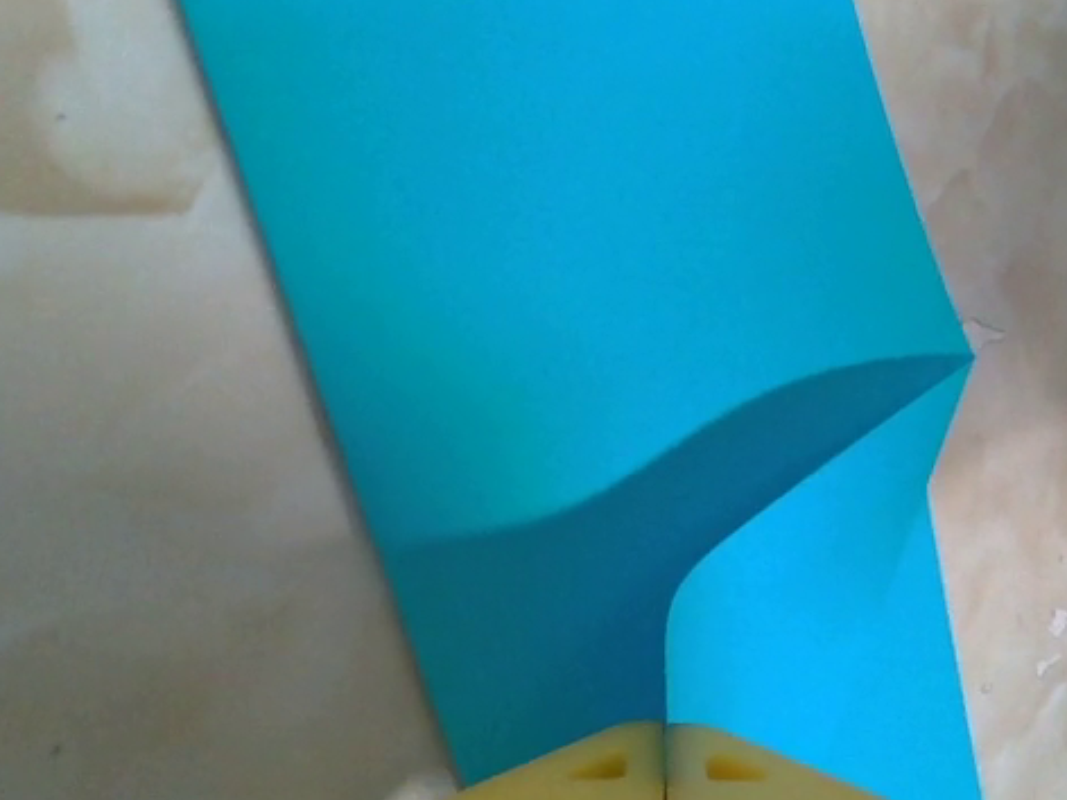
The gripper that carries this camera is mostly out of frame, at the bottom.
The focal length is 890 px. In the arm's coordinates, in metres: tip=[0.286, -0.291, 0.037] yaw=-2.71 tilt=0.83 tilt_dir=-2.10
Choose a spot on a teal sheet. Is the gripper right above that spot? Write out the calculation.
Teal sheet: pixel (625, 324)
Going straight down, the gripper lands at: (552, 722)
Offset right in the picture: about 0.010 m
Offset up in the picture: about 0.050 m
Picture right, in the arm's axes = (cos(yaw), sin(yaw)) = (cos(-2.71), sin(-2.71)) = (-0.908, -0.418)
Picture up, in the arm's axes = (-sin(yaw), cos(yaw)) = (0.418, -0.908)
Move = offset right * picture right + offset up * picture up = 0.010 * (-0.908, -0.418) + 0.050 * (0.418, -0.908) = (0.012, -0.050) m
Target = tip + move = (0.286, -0.291) + (0.012, -0.050) = (0.298, -0.341) m
Length of the move = sqrt(0.012^2 + (-0.050)^2) = 0.051 m
Lined up (within 0.02 m)? 0.051 >= 0.02, so no
